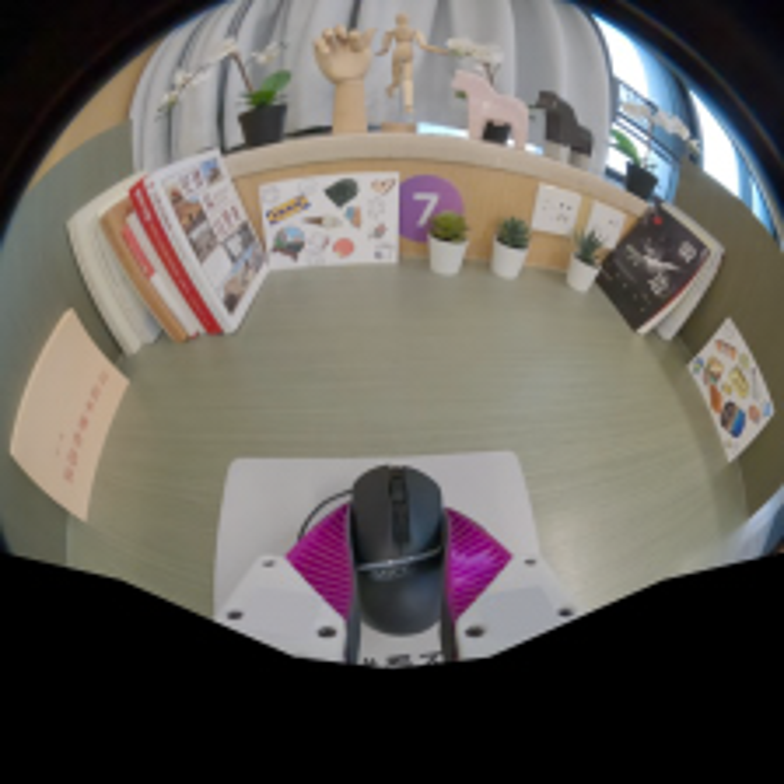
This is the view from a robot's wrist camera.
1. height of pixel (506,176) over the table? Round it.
Roughly 6 inches
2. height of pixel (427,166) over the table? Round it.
Roughly 6 inches
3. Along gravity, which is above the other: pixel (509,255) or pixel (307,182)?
Pixel (307,182)
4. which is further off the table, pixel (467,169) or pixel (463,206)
Pixel (467,169)
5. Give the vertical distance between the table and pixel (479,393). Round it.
Roughly 0 inches
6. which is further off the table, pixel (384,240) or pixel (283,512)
Pixel (384,240)
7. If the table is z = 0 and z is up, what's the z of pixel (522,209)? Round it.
Roughly 4 inches
